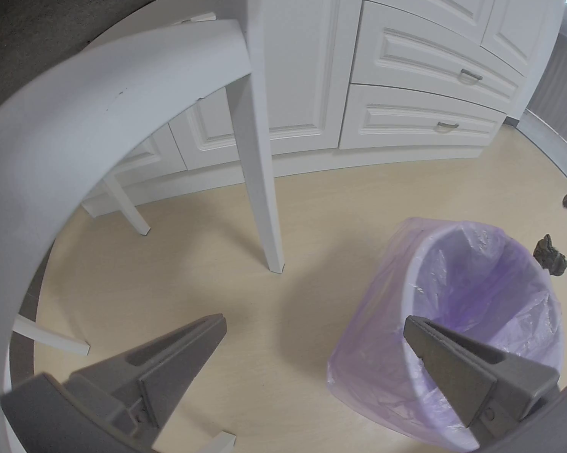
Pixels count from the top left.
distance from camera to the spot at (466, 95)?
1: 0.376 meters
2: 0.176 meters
1: 0.376 meters
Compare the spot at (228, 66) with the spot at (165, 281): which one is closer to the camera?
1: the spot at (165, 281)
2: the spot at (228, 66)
2: the spot at (228, 66)
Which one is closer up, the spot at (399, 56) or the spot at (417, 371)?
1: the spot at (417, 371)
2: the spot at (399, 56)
1: the spot at (417, 371)
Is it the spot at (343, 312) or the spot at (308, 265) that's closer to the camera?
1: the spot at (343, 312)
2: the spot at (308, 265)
1: the spot at (343, 312)
